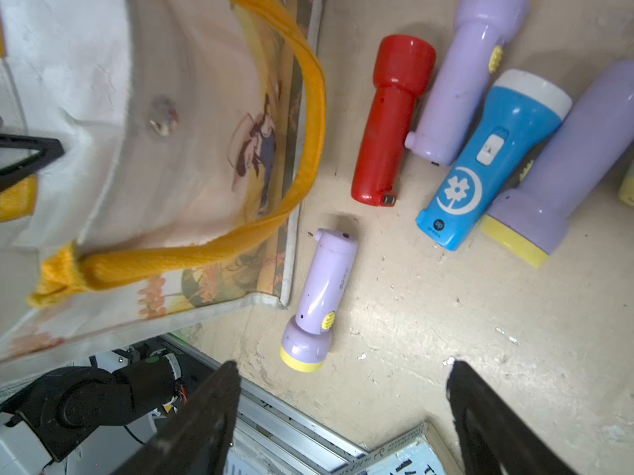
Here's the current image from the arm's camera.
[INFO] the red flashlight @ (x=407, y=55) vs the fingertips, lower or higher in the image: higher
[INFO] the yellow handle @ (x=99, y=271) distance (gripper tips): 10.8 centimeters
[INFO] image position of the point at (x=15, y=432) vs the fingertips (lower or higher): lower
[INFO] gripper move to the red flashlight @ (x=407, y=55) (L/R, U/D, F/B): right by 4.3 centimeters, up by 9.8 centimeters and forward by 17.5 centimeters
